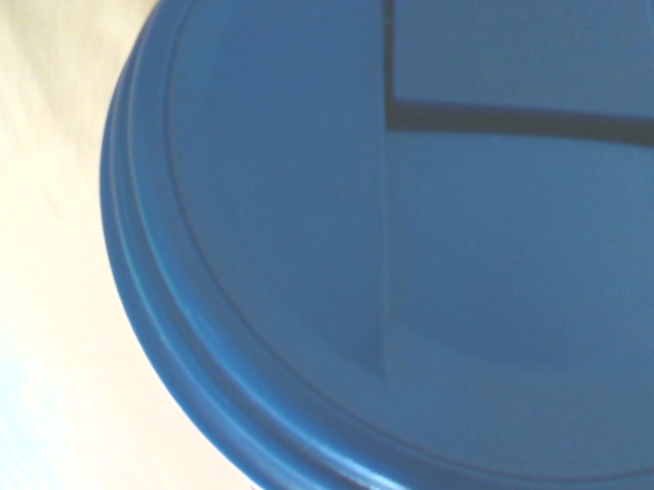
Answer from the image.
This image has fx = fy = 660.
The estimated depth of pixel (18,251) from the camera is 36.9 cm.
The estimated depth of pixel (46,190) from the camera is 35.5 cm.
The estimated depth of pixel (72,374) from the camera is 42.3 cm.
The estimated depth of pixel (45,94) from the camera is 32.7 cm.
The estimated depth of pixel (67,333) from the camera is 40.8 cm.
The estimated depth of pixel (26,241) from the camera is 36.8 cm.
